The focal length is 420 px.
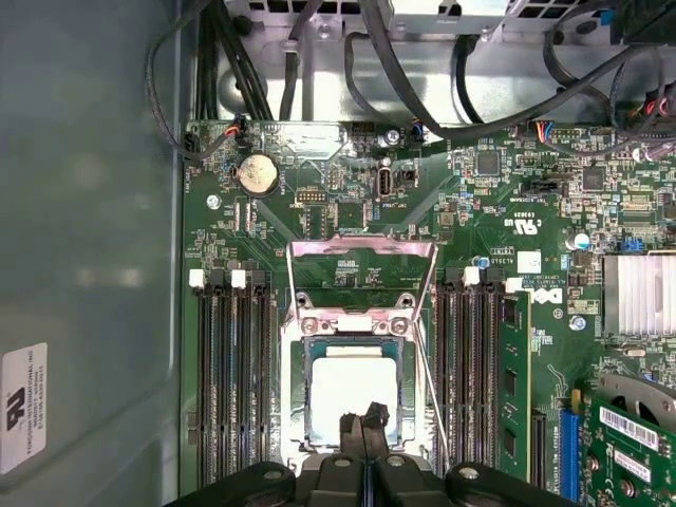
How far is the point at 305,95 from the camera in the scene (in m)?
0.24

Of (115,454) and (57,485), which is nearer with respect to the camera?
(57,485)

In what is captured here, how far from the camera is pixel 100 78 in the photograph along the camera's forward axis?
147mm

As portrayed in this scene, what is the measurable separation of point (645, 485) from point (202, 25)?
1.032 ft

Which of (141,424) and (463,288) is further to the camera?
(463,288)

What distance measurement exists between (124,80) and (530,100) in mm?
214

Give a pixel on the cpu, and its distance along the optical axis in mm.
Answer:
(349, 394), 215 mm

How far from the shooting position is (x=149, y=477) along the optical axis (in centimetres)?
19.5

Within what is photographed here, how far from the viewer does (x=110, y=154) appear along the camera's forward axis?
0.15 metres

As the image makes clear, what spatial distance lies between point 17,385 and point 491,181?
0.22 m

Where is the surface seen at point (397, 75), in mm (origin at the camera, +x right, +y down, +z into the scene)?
(25, -75, 171)

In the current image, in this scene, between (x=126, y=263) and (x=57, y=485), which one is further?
(x=126, y=263)

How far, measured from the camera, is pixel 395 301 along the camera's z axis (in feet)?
0.74

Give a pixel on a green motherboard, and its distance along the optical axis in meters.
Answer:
[507, 211], 0.228 meters

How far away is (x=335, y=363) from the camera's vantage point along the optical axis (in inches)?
8.48

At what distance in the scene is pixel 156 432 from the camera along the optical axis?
20.1 cm

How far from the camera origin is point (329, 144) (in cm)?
22.7

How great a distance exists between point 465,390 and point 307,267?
106mm

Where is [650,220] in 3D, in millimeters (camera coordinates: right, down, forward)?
(174, -22, 229)
